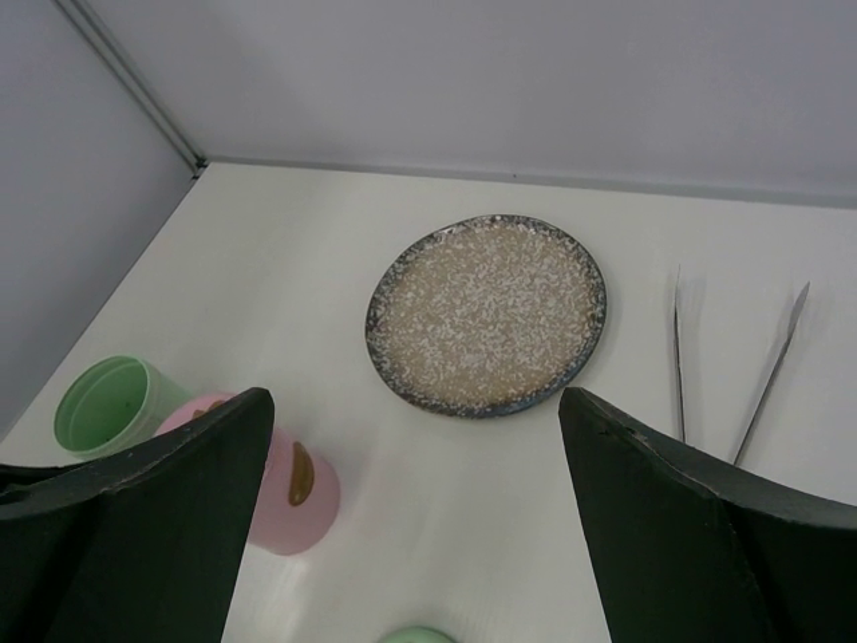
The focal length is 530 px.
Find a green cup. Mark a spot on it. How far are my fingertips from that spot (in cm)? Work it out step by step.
Where the fingertips would meet: at (415, 397), depth ~ 14.9 cm
Green cup: at (114, 407), depth ~ 55.6 cm
Forward = object depth - fingertip depth = 55.6 - 14.9 = 40.7 cm
Right of the fingertips ~ -33.2 cm
Down from the fingertips ~ 6.8 cm
Distance = sqrt(forward**2 + right**2 + down**2) = sqrt(40.7**2 + (-33.2)**2 + 6.8**2) = 53.0 cm
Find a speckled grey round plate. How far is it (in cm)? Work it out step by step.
Pixel: (486, 315)
Edges: (374, 362), (600, 272)
Span in pixels = sqrt((600 - 374)**2 + (362 - 272)**2) = 243 px
Physical span ~ 27.3 cm
Distance = focal length * physical span / span in pixels = 530 * 27.3 / 243 = 59.5 cm
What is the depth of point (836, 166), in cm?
56.2
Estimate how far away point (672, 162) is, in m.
0.632
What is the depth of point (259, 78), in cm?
76.4
